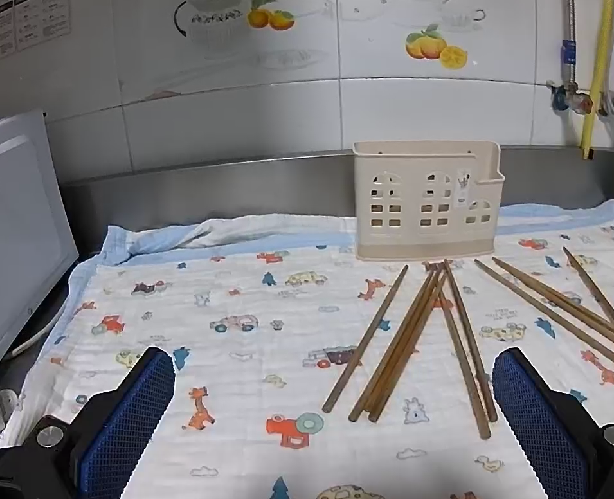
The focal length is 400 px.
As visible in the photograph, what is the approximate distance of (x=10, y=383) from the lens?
0.334 meters

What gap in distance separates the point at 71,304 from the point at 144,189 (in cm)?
20.9

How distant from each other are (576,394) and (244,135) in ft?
1.749

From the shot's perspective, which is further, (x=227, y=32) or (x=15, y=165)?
(x=227, y=32)

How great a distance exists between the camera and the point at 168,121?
1.800ft

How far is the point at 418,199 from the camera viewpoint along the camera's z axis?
465 millimetres

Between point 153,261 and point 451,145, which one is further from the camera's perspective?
point 153,261

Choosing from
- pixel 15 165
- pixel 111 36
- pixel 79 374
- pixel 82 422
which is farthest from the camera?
pixel 111 36

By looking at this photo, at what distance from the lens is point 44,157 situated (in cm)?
45.9

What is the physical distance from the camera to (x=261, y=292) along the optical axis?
46.5 centimetres

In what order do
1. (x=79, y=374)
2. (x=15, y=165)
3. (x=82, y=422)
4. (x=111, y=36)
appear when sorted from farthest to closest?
(x=111, y=36) > (x=15, y=165) > (x=79, y=374) > (x=82, y=422)

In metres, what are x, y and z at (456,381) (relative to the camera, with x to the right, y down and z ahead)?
(0.129, 0.117, 0.317)

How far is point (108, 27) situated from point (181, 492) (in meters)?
0.591

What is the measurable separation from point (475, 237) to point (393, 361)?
0.236 meters

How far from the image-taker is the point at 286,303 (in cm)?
44.1

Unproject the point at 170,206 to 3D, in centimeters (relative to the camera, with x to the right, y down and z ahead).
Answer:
(-21.0, -6.5, 58.0)

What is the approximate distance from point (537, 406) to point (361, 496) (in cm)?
20.5

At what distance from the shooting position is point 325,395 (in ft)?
1.053

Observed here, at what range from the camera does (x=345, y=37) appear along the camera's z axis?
0.506 meters

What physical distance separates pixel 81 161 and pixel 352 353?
0.519 meters

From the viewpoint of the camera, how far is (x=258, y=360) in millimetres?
365

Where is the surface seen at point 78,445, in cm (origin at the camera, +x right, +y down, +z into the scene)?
(-4.9, 4.1, 6.6)

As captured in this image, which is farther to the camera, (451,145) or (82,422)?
(451,145)
